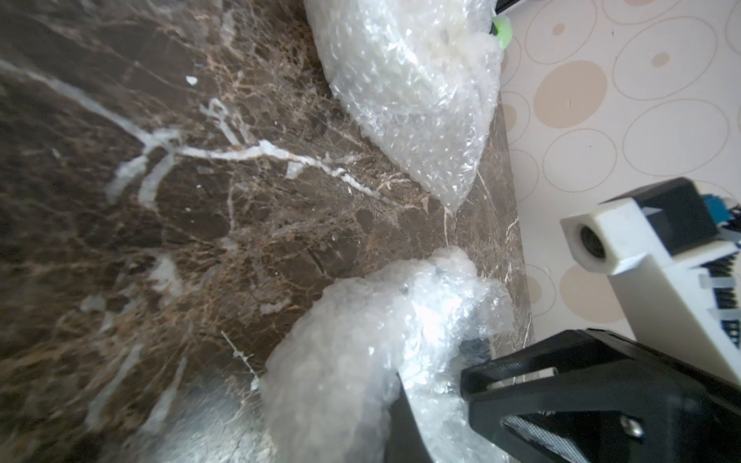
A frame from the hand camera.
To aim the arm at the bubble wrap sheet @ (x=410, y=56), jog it 2.0 cm right and 10.1 cm up.
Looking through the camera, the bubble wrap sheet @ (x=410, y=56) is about 11.9 cm away.
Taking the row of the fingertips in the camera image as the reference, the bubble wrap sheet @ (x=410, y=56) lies above it.
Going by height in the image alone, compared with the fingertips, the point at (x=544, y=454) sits lower.
